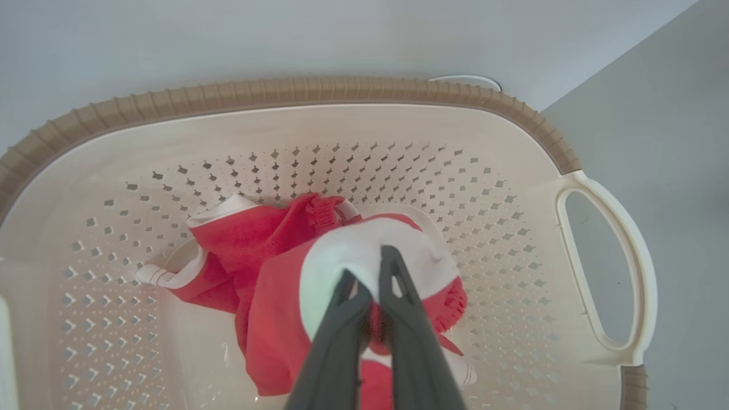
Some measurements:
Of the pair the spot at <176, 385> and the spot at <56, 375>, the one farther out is the spot at <176, 385>.
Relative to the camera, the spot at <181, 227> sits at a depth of twenty-two centimetres.
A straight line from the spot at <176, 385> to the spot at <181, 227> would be thirteen centimetres long.
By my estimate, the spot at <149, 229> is twenty centimetres from the camera.
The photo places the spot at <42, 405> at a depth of fifteen centimetres.
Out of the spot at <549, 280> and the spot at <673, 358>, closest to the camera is the spot at <549, 280>.
